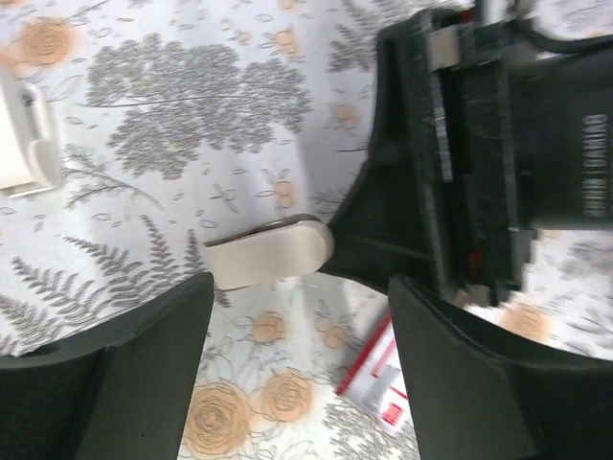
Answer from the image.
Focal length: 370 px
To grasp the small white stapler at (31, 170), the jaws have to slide left.
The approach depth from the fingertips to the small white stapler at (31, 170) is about 0.061 m.
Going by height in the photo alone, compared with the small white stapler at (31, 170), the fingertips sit lower.
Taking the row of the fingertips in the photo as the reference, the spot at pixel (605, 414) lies below it.
